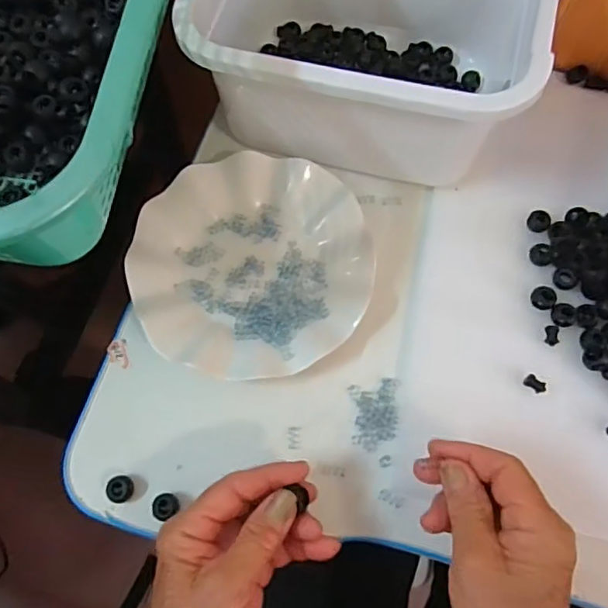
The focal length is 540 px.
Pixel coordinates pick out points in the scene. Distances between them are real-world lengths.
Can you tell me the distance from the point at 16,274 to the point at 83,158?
319 mm

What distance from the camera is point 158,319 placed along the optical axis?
1.300 ft

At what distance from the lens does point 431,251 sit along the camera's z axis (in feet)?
1.44

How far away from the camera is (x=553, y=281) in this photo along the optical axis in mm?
420

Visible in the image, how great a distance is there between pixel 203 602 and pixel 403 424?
0.18 m

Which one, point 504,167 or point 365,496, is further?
point 504,167

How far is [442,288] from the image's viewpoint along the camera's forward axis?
42.7cm

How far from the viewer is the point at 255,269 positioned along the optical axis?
42.6cm

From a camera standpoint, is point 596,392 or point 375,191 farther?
point 375,191

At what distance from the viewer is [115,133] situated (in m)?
0.24

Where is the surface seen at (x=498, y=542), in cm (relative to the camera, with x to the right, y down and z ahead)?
(10.3, 12.7, 29.0)

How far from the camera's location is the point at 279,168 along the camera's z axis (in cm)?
44.5

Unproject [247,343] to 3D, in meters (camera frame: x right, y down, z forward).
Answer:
(-0.041, 0.029, 0.396)

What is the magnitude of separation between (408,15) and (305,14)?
9.4cm

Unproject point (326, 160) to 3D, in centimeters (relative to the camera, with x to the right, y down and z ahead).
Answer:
(1.9, -11.9, 45.1)

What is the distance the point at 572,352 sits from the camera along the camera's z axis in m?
0.40

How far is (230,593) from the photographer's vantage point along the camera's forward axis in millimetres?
283

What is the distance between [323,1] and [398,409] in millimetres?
368

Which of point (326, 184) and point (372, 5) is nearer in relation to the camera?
point (326, 184)

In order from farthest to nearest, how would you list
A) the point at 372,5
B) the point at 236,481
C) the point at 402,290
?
the point at 372,5, the point at 402,290, the point at 236,481

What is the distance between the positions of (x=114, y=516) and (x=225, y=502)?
9.6cm

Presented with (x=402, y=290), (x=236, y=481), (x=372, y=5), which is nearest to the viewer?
(x=236, y=481)

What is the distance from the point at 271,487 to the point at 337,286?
161 mm
